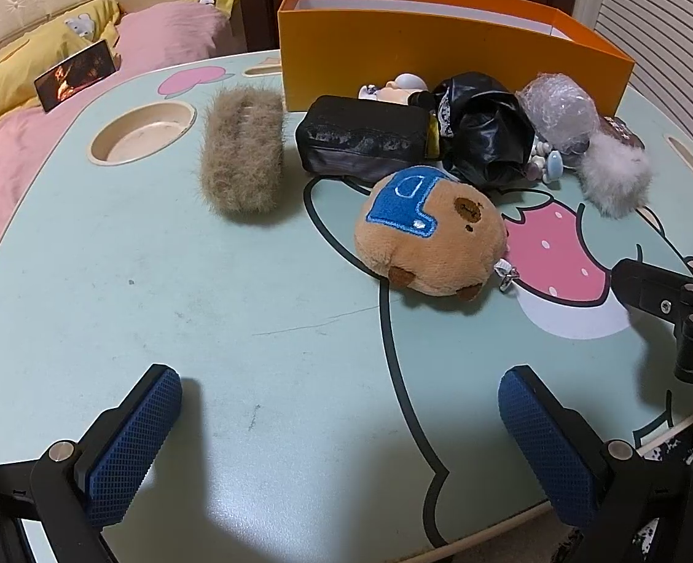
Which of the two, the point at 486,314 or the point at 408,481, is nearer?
the point at 408,481

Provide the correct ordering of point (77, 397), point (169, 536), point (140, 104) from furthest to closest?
1. point (140, 104)
2. point (77, 397)
3. point (169, 536)

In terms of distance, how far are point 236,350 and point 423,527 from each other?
81 mm

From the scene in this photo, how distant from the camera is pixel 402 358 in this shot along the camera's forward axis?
0.121 metres

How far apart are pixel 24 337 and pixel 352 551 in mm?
151

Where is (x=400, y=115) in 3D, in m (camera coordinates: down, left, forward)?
(-0.076, -0.025, 0.160)

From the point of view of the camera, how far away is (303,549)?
0.277ft

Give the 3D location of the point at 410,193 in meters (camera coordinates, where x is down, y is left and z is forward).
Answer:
(-0.029, -0.021, 0.123)

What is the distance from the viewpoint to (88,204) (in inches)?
6.51

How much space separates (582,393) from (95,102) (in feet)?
1.250

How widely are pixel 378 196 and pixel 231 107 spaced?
0.074 m

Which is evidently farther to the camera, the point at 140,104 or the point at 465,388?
the point at 140,104

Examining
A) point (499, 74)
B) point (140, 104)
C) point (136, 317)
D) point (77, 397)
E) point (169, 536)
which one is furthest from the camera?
point (140, 104)

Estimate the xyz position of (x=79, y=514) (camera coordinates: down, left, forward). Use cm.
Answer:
(4.4, 4.8, 4.6)

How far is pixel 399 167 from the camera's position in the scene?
0.514 ft

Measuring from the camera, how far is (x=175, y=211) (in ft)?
0.529

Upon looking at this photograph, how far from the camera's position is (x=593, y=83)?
18.8 cm

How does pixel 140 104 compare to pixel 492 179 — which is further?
pixel 140 104

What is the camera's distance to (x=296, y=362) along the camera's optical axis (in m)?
0.120

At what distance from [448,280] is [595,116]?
0.131 m

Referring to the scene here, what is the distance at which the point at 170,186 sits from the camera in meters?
0.172

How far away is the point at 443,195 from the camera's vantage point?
12.2cm

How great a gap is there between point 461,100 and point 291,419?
14.3 centimetres
